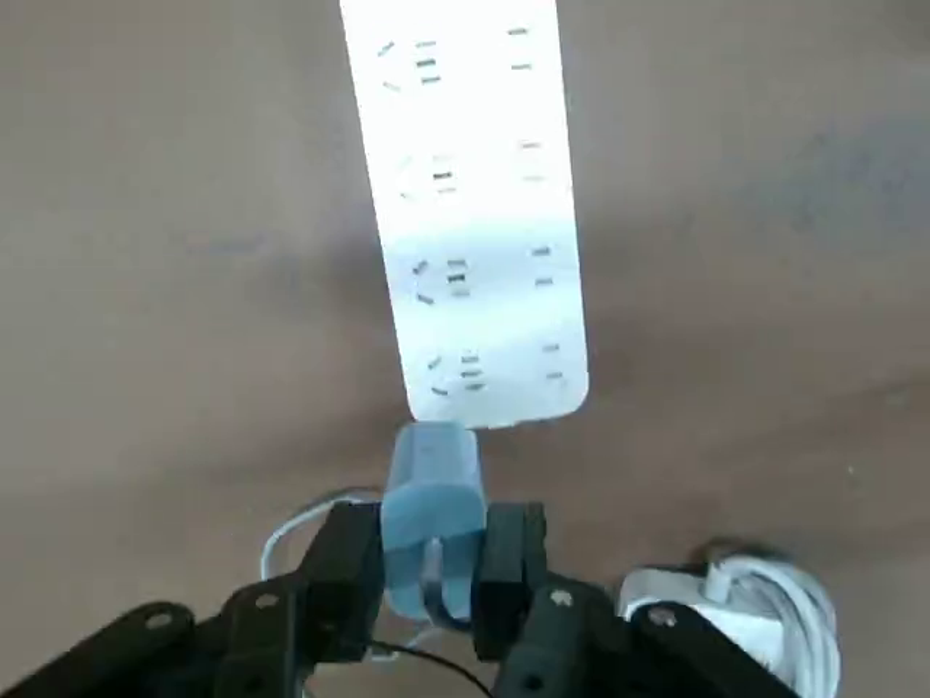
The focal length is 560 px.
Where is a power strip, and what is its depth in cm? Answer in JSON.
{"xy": [459, 95], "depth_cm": 21.9}
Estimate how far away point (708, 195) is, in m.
0.252
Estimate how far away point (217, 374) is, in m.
0.266
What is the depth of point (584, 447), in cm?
28.2
